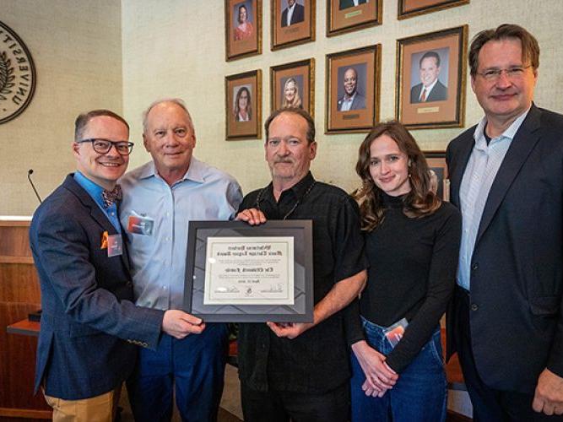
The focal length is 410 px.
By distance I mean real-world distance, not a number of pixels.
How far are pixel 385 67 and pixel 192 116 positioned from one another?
1.80m

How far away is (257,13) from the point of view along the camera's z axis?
3.05 meters

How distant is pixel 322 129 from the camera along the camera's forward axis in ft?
9.03

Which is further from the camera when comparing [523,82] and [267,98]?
[267,98]

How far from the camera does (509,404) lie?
4.65 ft

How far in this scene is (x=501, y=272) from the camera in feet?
4.40

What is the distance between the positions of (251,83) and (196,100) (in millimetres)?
660

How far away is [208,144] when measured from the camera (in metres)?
3.51

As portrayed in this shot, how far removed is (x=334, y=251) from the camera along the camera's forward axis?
153cm

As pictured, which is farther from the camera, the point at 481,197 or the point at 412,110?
the point at 412,110

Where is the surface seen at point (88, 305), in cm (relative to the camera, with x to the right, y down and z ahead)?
(-67, 33, 145)

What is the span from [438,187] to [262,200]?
3.56 feet

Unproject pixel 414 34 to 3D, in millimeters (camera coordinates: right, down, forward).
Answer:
(741, -982, 2277)

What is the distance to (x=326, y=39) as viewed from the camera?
2.69 m

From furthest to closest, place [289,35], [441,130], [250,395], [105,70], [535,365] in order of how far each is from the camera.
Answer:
[105,70] → [289,35] → [441,130] → [250,395] → [535,365]

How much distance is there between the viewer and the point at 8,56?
3515 mm

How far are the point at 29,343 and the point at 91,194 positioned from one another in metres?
1.72

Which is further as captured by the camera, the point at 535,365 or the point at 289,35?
the point at 289,35

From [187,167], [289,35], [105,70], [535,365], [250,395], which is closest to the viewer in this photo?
[535,365]

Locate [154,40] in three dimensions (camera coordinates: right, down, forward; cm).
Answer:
(-117, -157, 382)

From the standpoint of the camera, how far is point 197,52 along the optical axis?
138 inches

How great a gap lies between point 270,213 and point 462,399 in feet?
5.75

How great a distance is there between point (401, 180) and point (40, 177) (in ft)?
11.4
